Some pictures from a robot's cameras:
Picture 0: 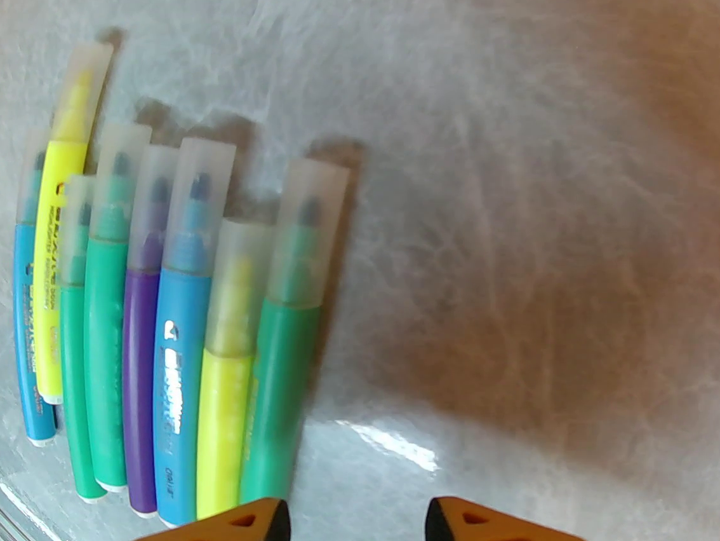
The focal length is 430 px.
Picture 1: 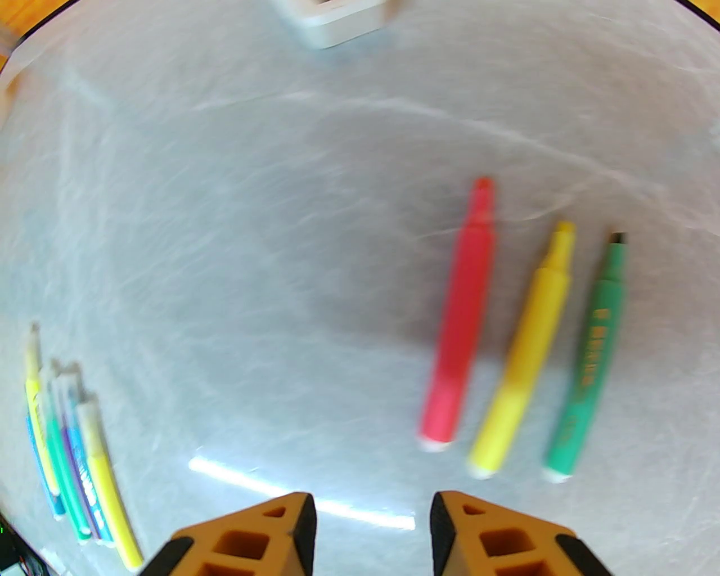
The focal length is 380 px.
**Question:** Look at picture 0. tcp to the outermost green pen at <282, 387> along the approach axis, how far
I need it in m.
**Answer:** 0.03

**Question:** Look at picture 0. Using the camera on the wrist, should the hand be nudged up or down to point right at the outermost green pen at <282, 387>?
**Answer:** up

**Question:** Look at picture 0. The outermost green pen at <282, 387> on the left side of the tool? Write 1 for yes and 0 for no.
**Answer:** 1

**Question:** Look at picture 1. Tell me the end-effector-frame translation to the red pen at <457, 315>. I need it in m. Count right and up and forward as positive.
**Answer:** [0.04, 0.01, 0.08]

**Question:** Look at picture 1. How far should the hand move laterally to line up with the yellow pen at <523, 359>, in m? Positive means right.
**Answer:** 0.06

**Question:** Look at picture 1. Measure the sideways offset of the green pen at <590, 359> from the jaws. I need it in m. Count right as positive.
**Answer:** 0.10

